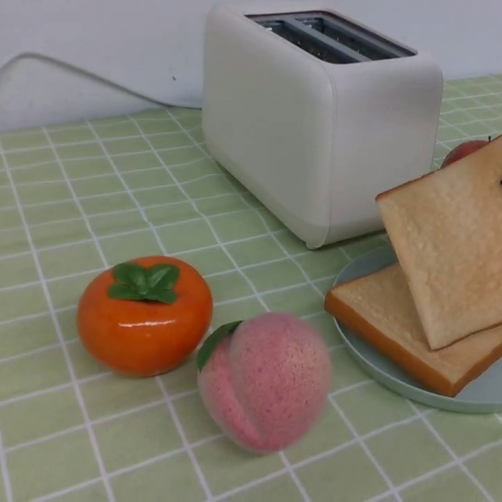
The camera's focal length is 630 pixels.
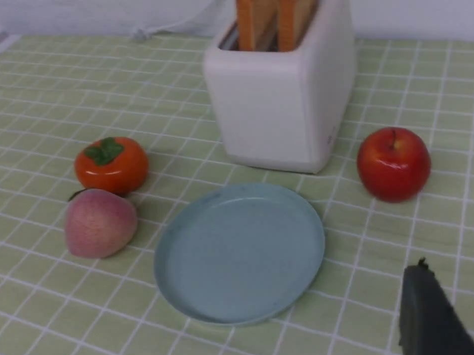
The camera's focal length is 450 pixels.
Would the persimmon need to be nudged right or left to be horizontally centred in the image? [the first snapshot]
right
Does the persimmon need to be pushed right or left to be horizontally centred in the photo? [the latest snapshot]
right
